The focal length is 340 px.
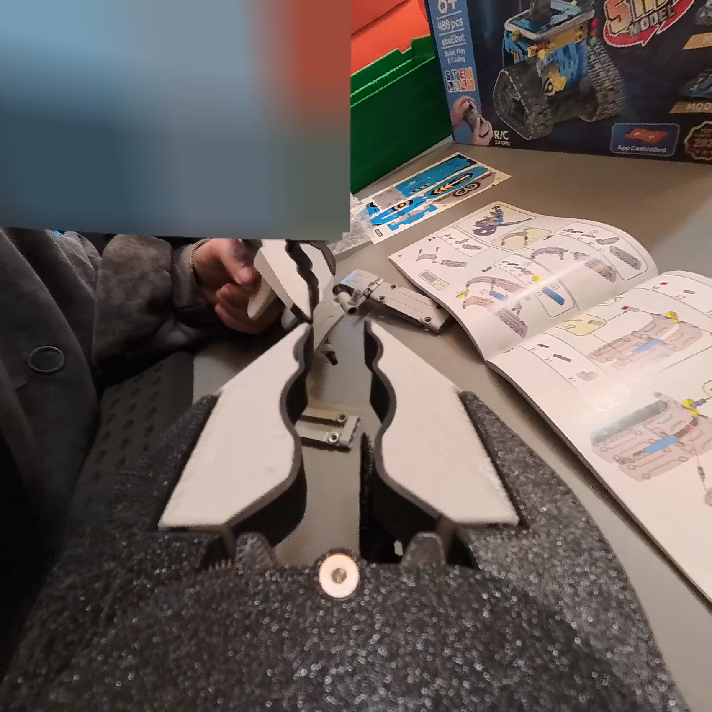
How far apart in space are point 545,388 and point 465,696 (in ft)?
0.599

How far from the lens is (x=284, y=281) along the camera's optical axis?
0.218m

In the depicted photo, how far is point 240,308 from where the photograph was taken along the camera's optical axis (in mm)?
298

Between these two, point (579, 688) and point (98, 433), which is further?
point (98, 433)

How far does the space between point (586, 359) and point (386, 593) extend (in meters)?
0.198

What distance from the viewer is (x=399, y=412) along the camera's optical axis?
88 millimetres

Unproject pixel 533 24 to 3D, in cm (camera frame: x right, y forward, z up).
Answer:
(16.2, 32.2, 30.5)

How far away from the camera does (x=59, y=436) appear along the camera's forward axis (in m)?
0.264

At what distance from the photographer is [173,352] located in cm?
37.0

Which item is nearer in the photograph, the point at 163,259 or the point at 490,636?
the point at 490,636

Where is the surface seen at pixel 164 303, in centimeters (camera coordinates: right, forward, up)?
(-20.4, 34.8, 5.5)

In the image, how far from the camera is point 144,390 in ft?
1.052

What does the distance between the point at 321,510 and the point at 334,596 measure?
16.7cm

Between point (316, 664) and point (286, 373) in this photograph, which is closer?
point (316, 664)

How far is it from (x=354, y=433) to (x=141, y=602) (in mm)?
186

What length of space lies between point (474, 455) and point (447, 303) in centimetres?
19.4

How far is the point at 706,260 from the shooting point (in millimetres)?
232

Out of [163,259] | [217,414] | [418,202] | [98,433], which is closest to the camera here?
[217,414]

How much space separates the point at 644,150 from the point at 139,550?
455mm

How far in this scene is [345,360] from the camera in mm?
284

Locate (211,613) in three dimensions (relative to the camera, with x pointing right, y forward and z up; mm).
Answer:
(-21, 46, -36)

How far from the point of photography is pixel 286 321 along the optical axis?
0.885ft

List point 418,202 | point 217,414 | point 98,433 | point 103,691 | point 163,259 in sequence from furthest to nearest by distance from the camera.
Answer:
point 418,202, point 163,259, point 98,433, point 217,414, point 103,691
